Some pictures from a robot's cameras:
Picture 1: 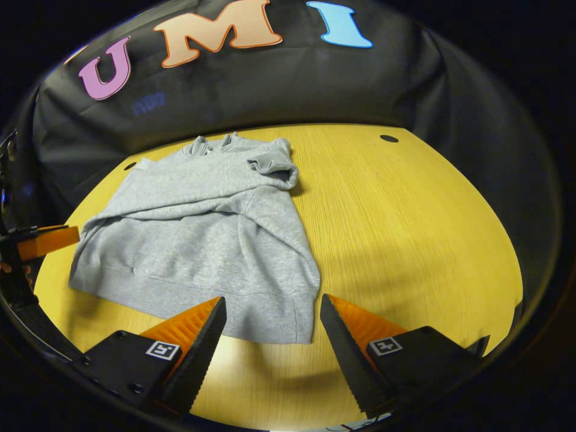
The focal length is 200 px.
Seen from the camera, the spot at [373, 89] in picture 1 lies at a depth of 459 millimetres.
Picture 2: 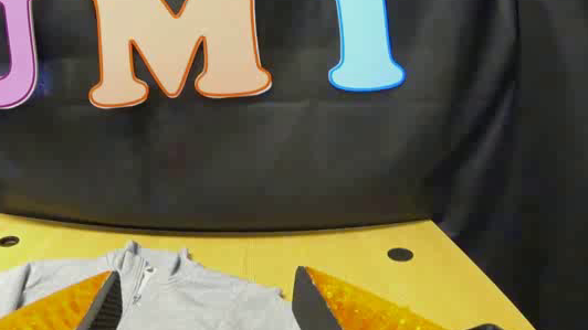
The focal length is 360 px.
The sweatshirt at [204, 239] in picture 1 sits 233 millimetres from the camera.
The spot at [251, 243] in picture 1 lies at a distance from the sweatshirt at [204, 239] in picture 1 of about 67 millimetres.
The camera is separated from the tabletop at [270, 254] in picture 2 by 694 millimetres.
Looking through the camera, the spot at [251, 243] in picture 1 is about 223 millimetres away.
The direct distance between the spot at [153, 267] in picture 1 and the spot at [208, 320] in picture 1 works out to 151 millimetres.
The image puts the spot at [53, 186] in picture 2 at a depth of 672 millimetres.
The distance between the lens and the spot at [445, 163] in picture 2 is 843 millimetres.
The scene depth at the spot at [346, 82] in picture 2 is 748 millimetres.
